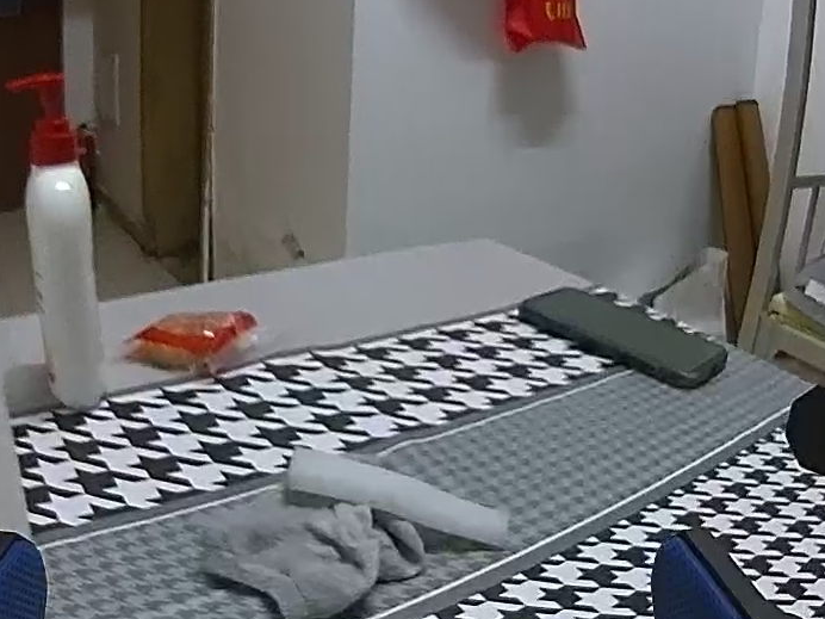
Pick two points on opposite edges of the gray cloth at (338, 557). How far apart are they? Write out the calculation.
True size ≈ 8.6 cm
Opposite edges: (230, 582), (420, 539)
Size in pixels = √((420 − 230)² + (582 − 539)²) = 195 px
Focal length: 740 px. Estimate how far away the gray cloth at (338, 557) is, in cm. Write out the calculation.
Distance = focal length × true size ÷ size in pixels = 740 × 8.6 ÷ 195 = 32.6 cm
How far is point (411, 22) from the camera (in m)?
1.469
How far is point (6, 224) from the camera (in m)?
3.401
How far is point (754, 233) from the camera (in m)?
2.212
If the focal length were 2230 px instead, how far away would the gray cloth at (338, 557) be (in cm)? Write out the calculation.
Distance = focal length × true size ÷ size in pixels = 2230 × 8.6 ÷ 195 = 98.3 cm
